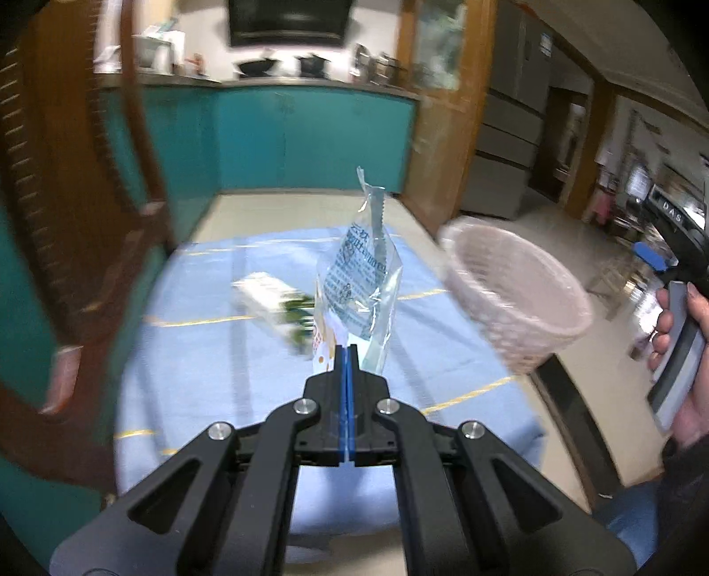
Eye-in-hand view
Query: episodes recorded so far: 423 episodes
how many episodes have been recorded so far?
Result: 423 episodes
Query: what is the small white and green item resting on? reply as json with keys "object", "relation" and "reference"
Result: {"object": "small white and green item", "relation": "on", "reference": "blue cloth with yellow stripes"}
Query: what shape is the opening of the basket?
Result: round, like an oval from here
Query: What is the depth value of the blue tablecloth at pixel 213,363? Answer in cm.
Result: 25.1 centimeters.
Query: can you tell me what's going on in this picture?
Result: a black gripper is holding a clear plastic packet with printing on it above a cloth-covered surface, with a kitchen area in the background.
